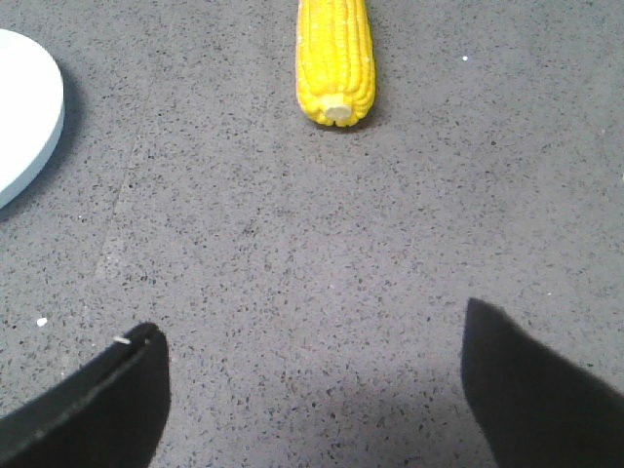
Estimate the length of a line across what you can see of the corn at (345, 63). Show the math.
Actual span ≈ 4.9 cm
Edge pixels: (296, 63), (373, 63)
Apparent span = 373 − 296 = 77 px
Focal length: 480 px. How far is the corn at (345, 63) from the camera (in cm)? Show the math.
Depth = focal length × actual span ÷ apparent span = 480 × 4.9 ÷ 77 = 30.5 cm
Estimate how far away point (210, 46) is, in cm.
36.9
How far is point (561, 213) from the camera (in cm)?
28.7
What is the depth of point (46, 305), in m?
0.264
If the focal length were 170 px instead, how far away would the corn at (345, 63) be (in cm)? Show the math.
Depth = focal length × actual span ÷ apparent span = 170 × 4.9 ÷ 77 = 10.8 cm
